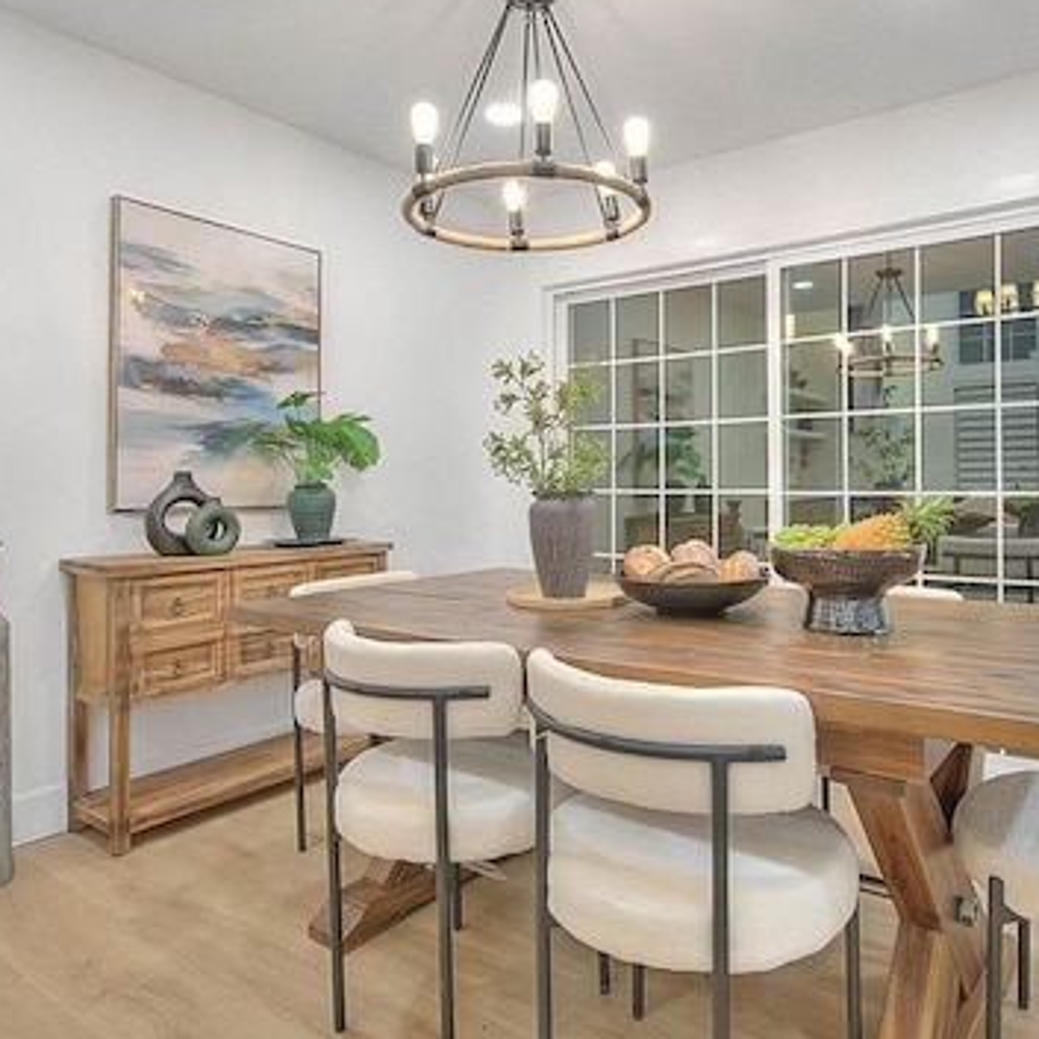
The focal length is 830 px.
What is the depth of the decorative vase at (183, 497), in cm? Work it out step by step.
Opposite edges: (188, 470), (163, 556)
Actual span ≈ 29.6 cm
Span in pixels = √((188 − 163)² + (556 − 470)²) = 90 px
Distance = focal length × actual span ÷ span in pixels = 830 × 29.6 ÷ 90 = 273.0 cm
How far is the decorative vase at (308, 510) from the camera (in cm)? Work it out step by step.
Opposite edges: (311, 482), (311, 545)
Actual span ≈ 24.3 cm
Span in pixels = 545 − 482 = 63 px
Distance = focal length × actual span ÷ span in pixels = 830 × 24.3 ÷ 63 = 320.1 cm
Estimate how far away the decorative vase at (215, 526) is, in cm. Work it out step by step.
Opposite edges: (184, 526), (240, 526)
Actual span ≈ 19.1 cm
Span in pixels = 240 − 184 = 56 px
Distance = focal length × actual span ÷ span in pixels = 830 × 19.1 ÷ 56 = 283.1 cm
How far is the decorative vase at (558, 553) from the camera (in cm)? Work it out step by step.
Opposite edges: (562, 491), (562, 601)
Actual span ≈ 26.7 cm
Span in pixels = 601 − 491 = 110 px
Distance = focal length × actual span ÷ span in pixels = 830 × 26.7 ÷ 110 = 201.5 cm
